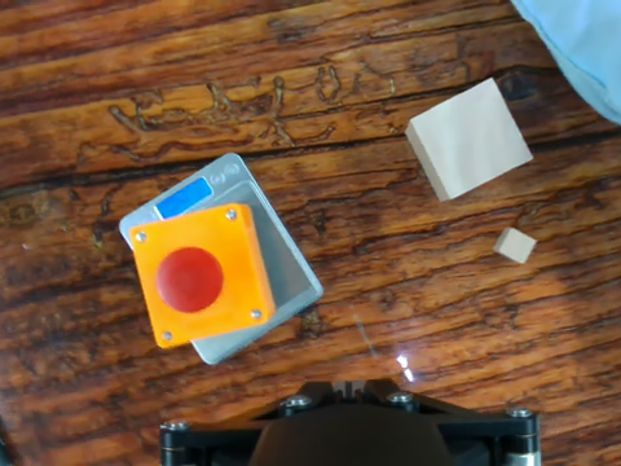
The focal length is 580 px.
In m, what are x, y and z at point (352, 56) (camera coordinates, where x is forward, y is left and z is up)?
(0.442, -0.032, 0.133)

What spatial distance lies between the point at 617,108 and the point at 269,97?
9.68 inches

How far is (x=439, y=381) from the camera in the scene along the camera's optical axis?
1.447 ft

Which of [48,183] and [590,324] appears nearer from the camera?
[590,324]

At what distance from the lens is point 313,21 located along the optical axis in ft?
1.46

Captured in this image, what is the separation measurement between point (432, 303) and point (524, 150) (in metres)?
0.14

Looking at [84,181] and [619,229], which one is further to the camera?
[84,181]

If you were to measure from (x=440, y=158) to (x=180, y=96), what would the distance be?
0.21 metres

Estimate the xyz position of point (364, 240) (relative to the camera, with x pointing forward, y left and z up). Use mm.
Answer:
(445, -41, -5)

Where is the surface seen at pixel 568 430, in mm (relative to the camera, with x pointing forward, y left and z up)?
(432, -196, -150)

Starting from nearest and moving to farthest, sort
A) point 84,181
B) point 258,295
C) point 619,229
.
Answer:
point 258,295 < point 619,229 < point 84,181

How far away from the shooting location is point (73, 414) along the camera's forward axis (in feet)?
1.54

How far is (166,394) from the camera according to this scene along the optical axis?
463mm

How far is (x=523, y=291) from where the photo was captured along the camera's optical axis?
0.43m

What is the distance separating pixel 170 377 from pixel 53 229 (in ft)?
0.48

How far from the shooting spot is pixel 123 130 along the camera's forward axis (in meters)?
0.46

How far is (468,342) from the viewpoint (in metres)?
0.44

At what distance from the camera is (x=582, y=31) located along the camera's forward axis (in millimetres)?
356

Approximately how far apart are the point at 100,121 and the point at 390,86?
22.3 centimetres

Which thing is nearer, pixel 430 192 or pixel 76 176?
pixel 430 192

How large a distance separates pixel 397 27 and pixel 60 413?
1.295ft

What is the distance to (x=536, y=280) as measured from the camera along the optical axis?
1.416 feet

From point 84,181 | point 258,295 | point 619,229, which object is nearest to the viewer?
point 258,295
